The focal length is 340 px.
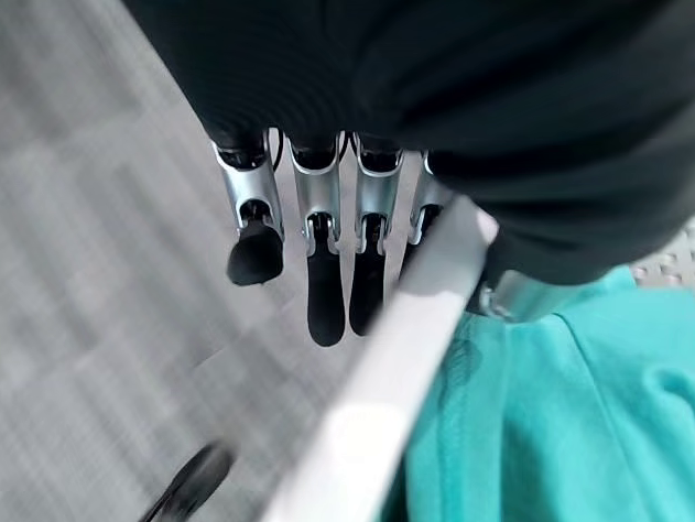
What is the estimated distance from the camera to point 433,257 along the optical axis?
102mm

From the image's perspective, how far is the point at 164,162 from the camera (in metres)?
0.754

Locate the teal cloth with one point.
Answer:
[545,415]

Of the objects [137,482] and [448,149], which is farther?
[137,482]

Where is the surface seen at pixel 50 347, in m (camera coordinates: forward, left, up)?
(0.581, 0.499, -0.146)

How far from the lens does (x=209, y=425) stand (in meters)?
0.596

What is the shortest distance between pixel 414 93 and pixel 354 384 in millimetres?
66

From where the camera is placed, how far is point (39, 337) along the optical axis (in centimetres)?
58.2

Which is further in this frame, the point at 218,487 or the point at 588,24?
the point at 218,487

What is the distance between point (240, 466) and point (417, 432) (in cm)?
60.0

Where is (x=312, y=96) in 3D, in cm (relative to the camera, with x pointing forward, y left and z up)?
(7.8, 0.8, 3.6)

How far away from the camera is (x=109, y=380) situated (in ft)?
1.922

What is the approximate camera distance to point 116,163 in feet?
2.378

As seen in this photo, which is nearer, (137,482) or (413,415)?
(413,415)

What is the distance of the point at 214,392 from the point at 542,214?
663 mm

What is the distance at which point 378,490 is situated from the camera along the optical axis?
77 millimetres

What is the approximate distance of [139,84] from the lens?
2.630 feet

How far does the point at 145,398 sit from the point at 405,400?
25.66 inches
